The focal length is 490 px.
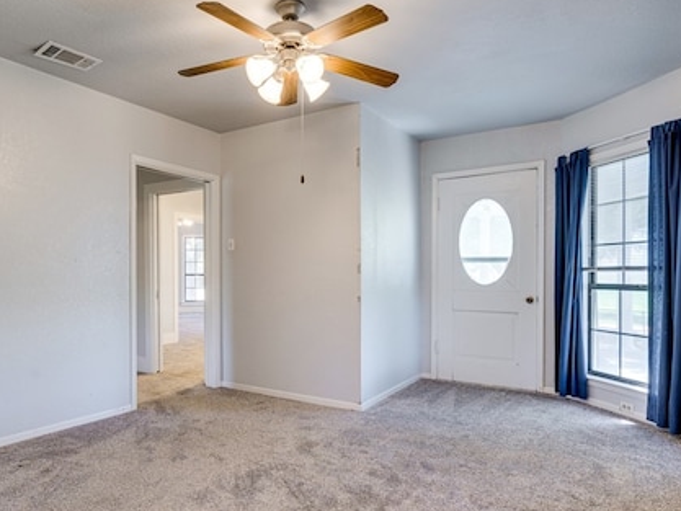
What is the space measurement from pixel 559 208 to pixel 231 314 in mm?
3257

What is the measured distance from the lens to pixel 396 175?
5.00 m

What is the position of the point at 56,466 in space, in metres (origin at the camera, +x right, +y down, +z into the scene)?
(-1.72, 1.28, 2.68)

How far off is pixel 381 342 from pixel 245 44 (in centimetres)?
277

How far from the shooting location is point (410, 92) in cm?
405

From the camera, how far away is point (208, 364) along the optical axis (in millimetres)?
4861

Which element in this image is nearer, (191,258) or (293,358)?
(293,358)

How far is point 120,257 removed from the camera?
3835 millimetres

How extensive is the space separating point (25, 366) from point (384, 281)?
308 cm

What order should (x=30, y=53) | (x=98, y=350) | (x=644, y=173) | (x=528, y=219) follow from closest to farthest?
(x=30, y=53) < (x=98, y=350) < (x=644, y=173) < (x=528, y=219)

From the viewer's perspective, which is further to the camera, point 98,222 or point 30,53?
point 98,222

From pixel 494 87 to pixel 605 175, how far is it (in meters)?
1.39

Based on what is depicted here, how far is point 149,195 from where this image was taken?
5.41 metres

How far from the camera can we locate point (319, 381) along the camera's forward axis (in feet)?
14.2

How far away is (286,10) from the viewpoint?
2600 mm

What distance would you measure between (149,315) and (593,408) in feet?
14.7

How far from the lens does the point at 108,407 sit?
3.70 metres

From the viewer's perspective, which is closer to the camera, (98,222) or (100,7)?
(100,7)

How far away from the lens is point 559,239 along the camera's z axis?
15.9ft

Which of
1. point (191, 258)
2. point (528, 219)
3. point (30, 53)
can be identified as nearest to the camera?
point (30, 53)

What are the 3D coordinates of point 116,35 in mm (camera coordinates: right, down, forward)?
(-1352, -1323, 2858)

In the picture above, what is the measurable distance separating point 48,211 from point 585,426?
14.1 ft

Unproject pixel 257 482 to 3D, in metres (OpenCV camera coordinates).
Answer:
(-0.47, 1.27, 2.63)
